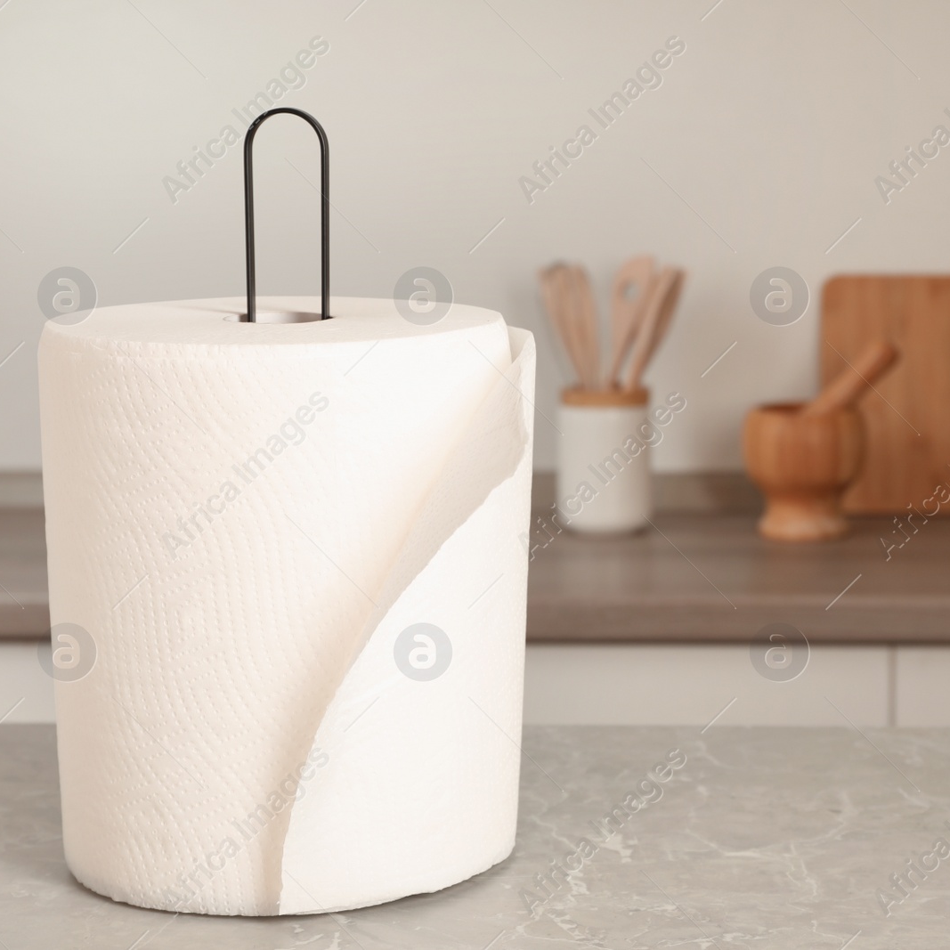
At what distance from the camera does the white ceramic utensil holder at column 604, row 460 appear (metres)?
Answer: 2.345
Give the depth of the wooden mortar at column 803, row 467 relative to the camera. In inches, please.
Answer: 90.9
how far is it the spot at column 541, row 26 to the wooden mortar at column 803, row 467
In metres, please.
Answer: 0.591
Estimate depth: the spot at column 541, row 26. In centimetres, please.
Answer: 240.2
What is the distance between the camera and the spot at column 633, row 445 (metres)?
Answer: 2.342
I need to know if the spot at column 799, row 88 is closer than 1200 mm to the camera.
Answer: no
